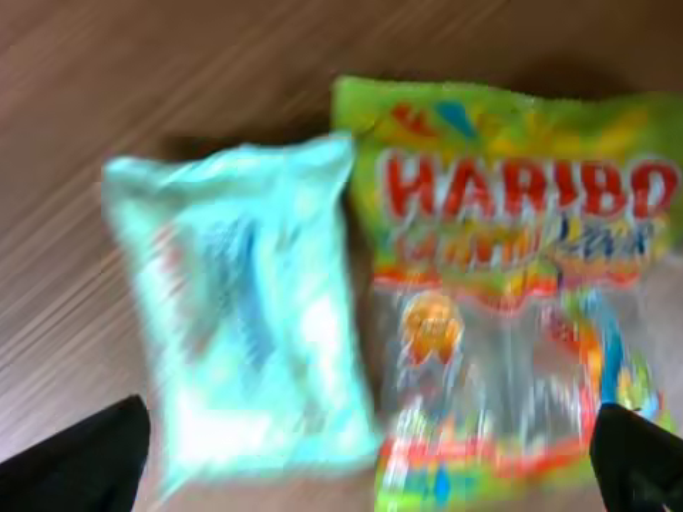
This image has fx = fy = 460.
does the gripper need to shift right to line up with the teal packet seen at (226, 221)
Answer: no
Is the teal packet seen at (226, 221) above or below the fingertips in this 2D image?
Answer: above
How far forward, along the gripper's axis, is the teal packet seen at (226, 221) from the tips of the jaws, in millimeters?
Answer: roughly 69 mm
